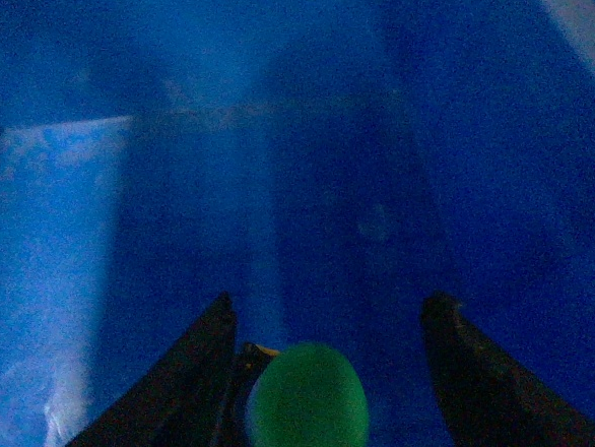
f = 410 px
In this picture, how far from the camera is the small green-capped push-button at pixel (306, 404)? (in meters) Round it. Answer in JSON. -> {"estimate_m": 0.09}
